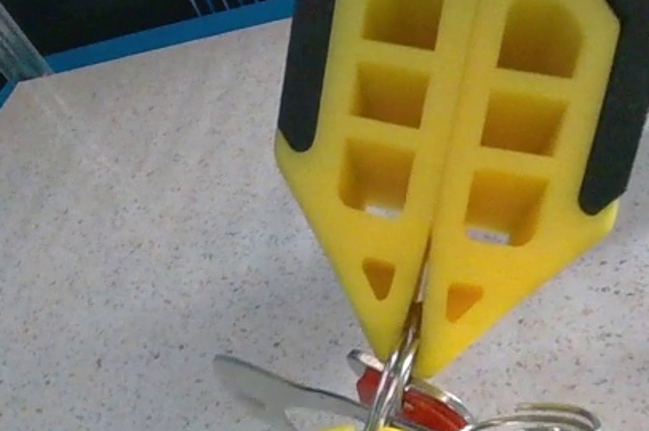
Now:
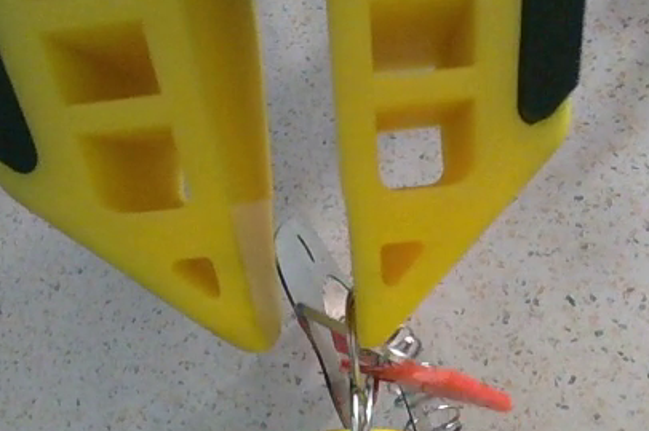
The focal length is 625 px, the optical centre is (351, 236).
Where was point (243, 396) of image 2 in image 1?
out of view
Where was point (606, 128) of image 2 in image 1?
out of view
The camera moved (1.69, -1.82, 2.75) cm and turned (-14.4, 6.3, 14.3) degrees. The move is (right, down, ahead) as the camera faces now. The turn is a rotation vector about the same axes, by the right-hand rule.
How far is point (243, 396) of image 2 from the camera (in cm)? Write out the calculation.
Same point in image 1: out of view, so can't triangulate
Estimated depth ≈ 30.5 cm
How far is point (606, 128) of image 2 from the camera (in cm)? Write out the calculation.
Same point in image 1: out of view, so can't triangulate
Estimated depth ≈ 29.1 cm
